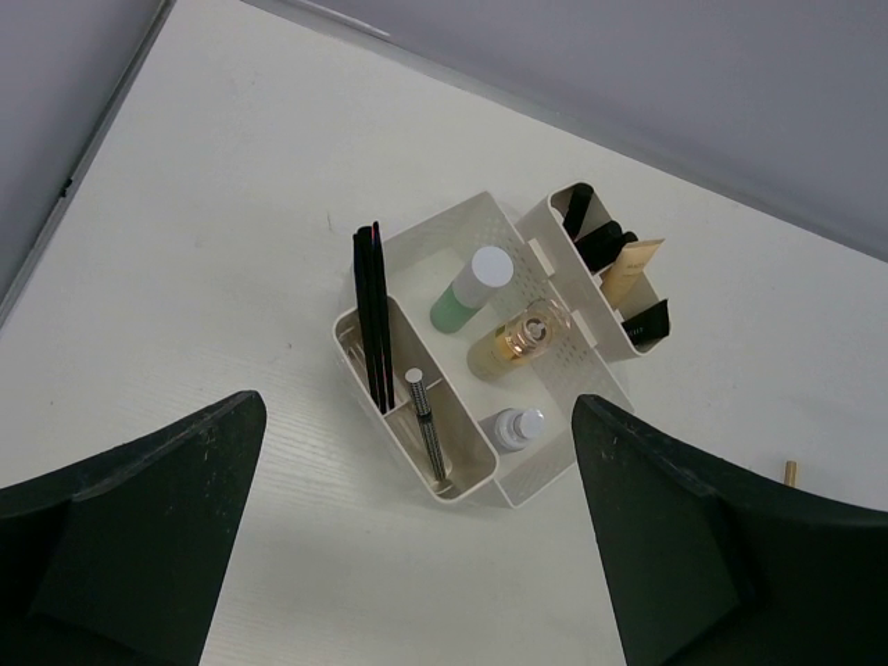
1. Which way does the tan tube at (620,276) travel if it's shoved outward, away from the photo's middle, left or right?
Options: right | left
right
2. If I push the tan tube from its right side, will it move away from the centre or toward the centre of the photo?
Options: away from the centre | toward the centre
toward the centre
